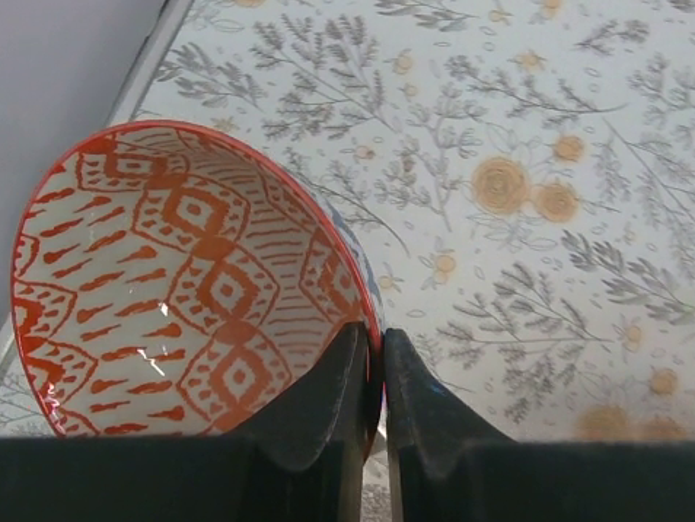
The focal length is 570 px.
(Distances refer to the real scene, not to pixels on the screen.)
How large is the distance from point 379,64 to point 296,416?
348 mm

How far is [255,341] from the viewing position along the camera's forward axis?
0.199 meters

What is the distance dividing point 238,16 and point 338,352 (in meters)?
0.343

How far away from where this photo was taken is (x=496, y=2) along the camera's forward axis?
0.398 m

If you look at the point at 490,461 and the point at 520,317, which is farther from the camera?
the point at 520,317

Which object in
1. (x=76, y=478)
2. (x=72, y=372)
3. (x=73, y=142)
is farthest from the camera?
(x=73, y=142)

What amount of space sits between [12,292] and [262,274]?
7.3 cm

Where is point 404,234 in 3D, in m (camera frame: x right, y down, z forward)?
(0.039, -0.018, 0.385)

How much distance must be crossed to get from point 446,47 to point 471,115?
0.169 feet

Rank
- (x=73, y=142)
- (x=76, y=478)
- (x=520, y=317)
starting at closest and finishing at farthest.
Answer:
(x=76, y=478) < (x=520, y=317) < (x=73, y=142)

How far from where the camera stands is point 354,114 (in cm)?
39.3

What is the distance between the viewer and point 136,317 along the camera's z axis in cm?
19.4

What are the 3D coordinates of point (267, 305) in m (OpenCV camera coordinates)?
(-0.027, 0.015, 0.196)

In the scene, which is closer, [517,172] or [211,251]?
[211,251]

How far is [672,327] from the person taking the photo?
1.240 ft

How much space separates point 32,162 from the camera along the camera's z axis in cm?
37.9

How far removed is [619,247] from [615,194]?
37 mm

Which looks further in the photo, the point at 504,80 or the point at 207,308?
the point at 504,80

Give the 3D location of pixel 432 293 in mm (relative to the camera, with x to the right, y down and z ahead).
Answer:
(57, 22, 382)

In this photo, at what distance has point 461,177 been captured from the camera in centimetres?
38.8

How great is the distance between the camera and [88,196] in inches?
6.62

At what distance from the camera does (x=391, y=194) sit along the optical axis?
0.388m

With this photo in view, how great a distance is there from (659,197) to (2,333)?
46.1 cm
